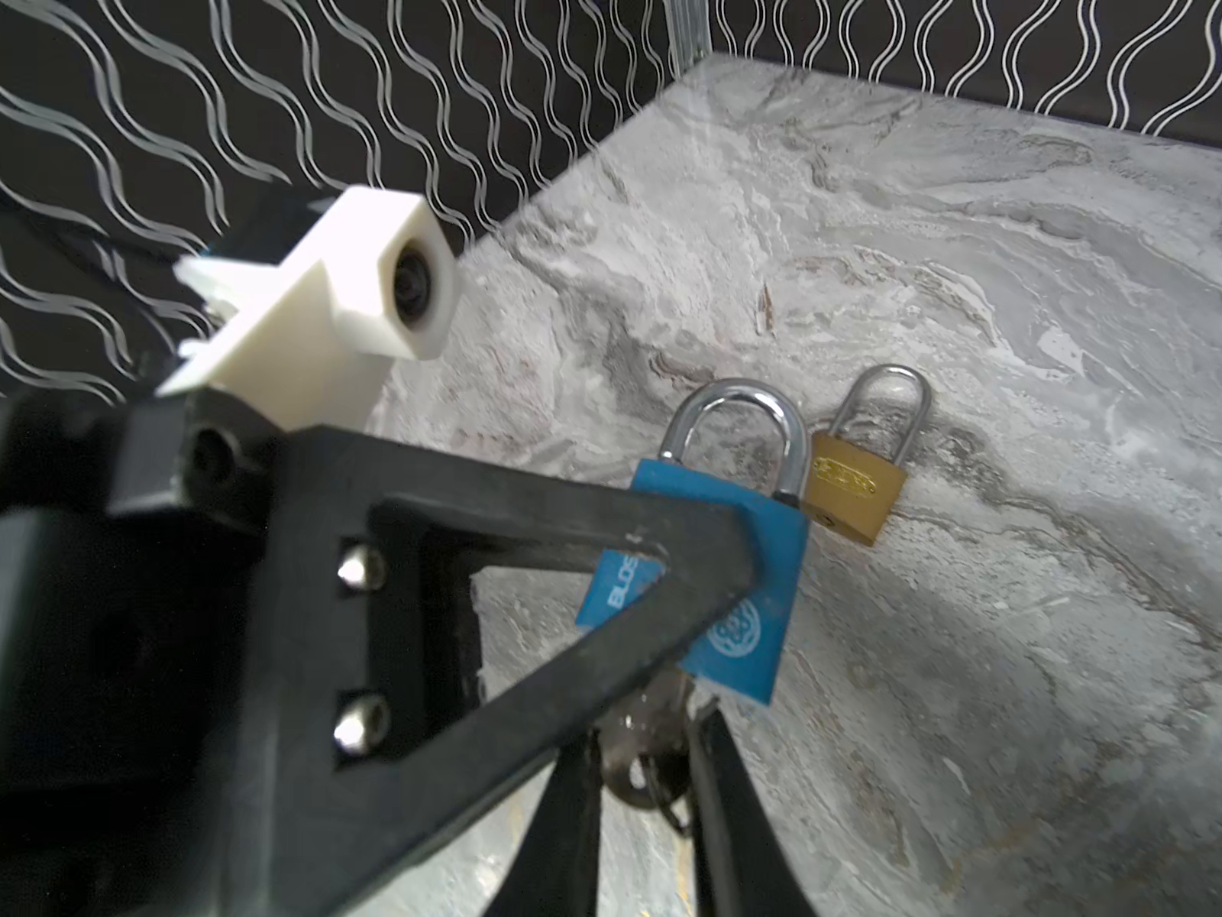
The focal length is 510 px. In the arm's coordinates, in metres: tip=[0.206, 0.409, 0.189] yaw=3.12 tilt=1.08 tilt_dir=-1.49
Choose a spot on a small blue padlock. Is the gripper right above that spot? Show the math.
Small blue padlock: pixel (731, 657)
Where the gripper would land: (641, 739)
Offset right in the picture: about 0.018 m
Offset up in the picture: about 0.009 m
Picture right, in the arm's axes = (cos(yaw), sin(yaw)) = (cos(3.12), sin(3.12)) = (-1.000, 0.022)
Picture up, in the arm's axes = (-sin(yaw), cos(yaw)) = (-0.022, -1.000)
Move = offset right * picture right + offset up * picture up = 0.018 * (-1.000, 0.022) + 0.009 * (-0.022, -1.000) = (-0.018, -0.009) m
Goal = tip + move = (0.206, 0.409) + (-0.018, -0.009) = (0.188, 0.400) m
Length of the move = sqrt((-0.018)^2 + (-0.009)^2) = 0.02012 m
Lined up (within 0.02 m)? 0.02012 >= 0.02, so no
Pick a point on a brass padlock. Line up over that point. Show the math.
Brass padlock: pixel (853, 485)
Where the gripper would land: (641, 739)
Offset right in the picture: about 0.088 m
Offset up in the picture: about 0.132 m
Picture right, in the arm's axes = (cos(yaw), sin(yaw)) = (cos(3.12), sin(3.12)) = (-1.000, 0.022)
Picture up, in the arm's axes = (-sin(yaw), cos(yaw)) = (-0.022, -1.000)
Move = offset right * picture right + offset up * picture up = 0.088 * (-1.000, 0.022) + 0.132 * (-0.022, -1.000) = (-0.091, -0.130) m
Goal = tip + move = (0.206, 0.409) + (-0.091, -0.130) = (0.115, 0.279) m
Length of the move = sqrt((-0.091)^2 + (-0.130)^2) = 0.159 m
Already lined up (within 0.02 m)? 0.159 >= 0.02, so no
